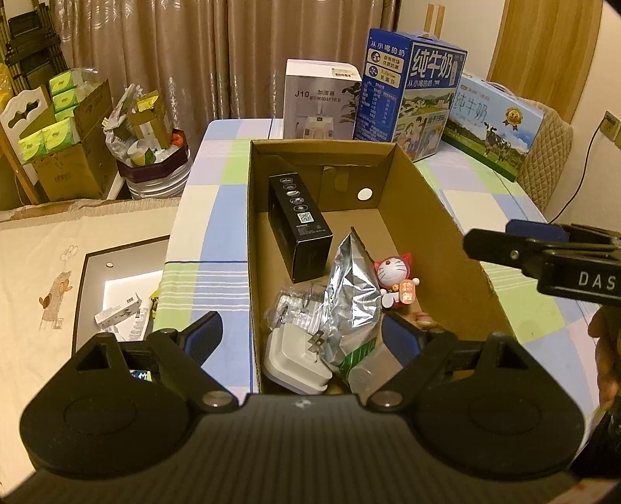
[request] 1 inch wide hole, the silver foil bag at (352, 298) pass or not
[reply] nope
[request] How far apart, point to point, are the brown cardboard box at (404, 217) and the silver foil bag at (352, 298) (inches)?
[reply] Best guess: 6.3 inches.
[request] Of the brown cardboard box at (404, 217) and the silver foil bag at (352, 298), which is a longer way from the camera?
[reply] The brown cardboard box is more distant.
